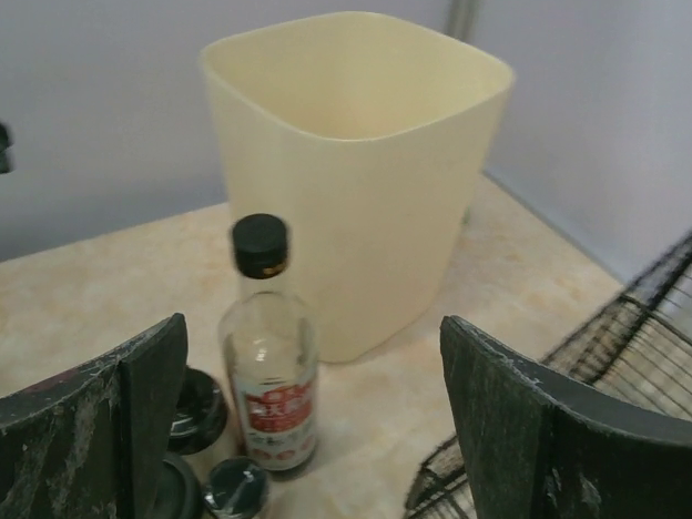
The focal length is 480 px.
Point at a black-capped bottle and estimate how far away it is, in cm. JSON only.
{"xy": [265, 327], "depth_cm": 28.0}
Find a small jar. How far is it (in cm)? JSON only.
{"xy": [236, 491], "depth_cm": 29.2}
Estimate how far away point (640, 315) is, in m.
0.32
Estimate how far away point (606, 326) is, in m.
0.32
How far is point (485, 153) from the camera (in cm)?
39.1
